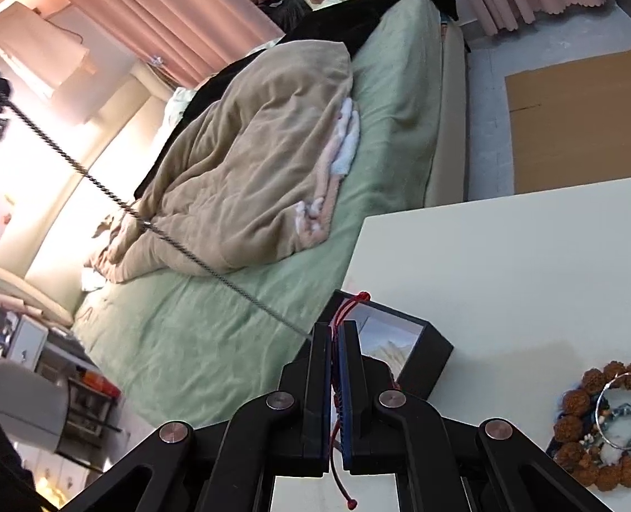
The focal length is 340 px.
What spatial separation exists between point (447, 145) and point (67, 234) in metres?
2.01

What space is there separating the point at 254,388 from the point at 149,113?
93.16 inches

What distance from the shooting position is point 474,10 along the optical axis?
1.09m

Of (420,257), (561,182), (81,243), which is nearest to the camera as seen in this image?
(420,257)

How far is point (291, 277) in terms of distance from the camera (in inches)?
18.61

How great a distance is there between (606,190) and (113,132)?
98.23 inches

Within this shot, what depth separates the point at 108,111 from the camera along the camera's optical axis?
191.0 centimetres

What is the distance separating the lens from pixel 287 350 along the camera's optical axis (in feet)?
1.31

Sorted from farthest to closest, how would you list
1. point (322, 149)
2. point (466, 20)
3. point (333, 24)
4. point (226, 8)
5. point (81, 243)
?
point (81, 243), point (226, 8), point (466, 20), point (333, 24), point (322, 149)

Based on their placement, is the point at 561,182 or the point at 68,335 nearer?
the point at 561,182

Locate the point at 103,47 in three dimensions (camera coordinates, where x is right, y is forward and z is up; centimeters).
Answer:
(-159.8, 182.6, 151.8)

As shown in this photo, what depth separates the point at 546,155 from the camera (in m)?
0.78

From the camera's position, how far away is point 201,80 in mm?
2070

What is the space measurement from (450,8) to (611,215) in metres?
1.25

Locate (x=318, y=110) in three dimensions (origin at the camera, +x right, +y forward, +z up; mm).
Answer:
(4, 634, 287)

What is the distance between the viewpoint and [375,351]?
31.2 centimetres

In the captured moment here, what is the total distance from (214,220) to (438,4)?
3.732 feet

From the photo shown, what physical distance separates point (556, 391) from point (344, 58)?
2.505 feet

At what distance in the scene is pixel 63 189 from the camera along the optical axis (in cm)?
166.7

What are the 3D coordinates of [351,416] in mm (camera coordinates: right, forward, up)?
(8, 75, -39)

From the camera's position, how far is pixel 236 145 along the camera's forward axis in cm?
69.3

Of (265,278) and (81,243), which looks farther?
(81,243)

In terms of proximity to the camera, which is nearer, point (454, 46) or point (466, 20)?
point (454, 46)
